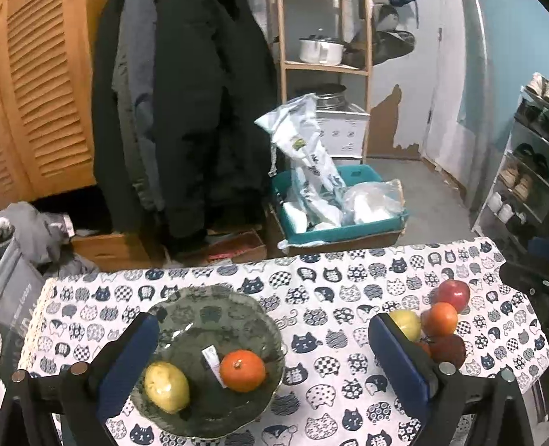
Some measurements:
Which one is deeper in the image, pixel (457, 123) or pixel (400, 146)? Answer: Pixel (400, 146).
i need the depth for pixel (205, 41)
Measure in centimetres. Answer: 44.2 cm.
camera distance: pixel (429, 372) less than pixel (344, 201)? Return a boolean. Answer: True
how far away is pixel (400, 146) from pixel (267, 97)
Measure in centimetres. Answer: 152.7 cm.
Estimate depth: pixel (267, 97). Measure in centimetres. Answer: 61.8 cm.
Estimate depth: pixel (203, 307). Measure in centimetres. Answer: 41.6 cm.
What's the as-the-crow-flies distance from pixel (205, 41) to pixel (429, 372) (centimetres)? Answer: 62.4 cm.
